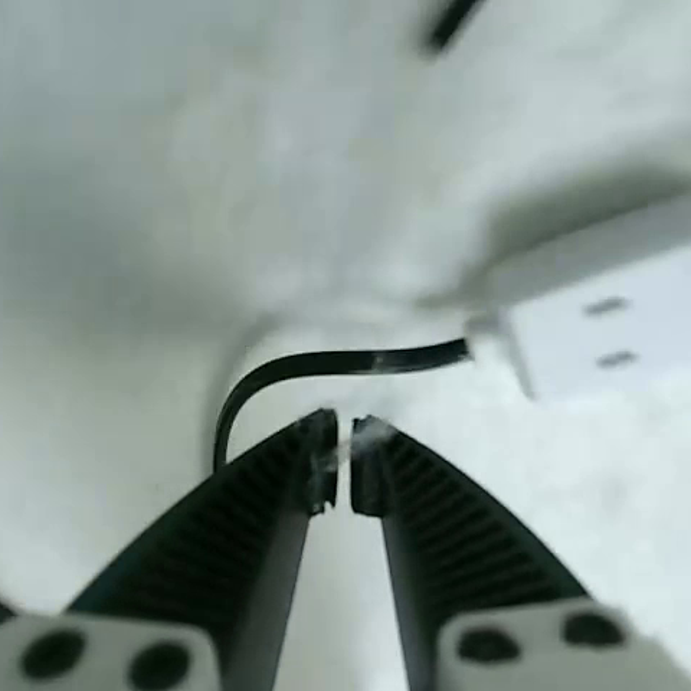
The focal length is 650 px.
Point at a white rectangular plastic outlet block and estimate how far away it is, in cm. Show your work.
Location: (638, 310)
Endpoints: (597, 224), (654, 379)
Apparent size = √((654 - 597)² + (379 - 224)²) = 165 px
True size ≈ 3.3 cm
Depth = focal length · true size / apparent size = 650 · 3.3 / 165 = 13.0 cm
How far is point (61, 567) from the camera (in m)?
0.18
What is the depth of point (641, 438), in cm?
15.7
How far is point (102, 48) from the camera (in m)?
0.12
